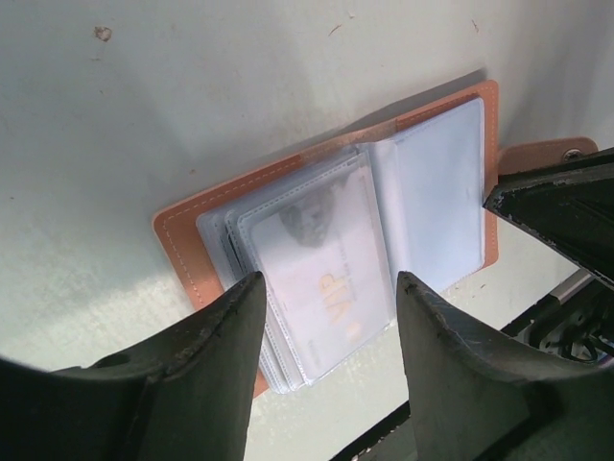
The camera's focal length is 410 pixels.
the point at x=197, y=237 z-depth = 15 cm
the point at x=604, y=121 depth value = 25 cm
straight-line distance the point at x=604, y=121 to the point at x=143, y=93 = 27 cm
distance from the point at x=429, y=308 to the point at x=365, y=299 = 9 cm
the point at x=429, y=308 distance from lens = 10 cm
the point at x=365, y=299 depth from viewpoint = 19 cm
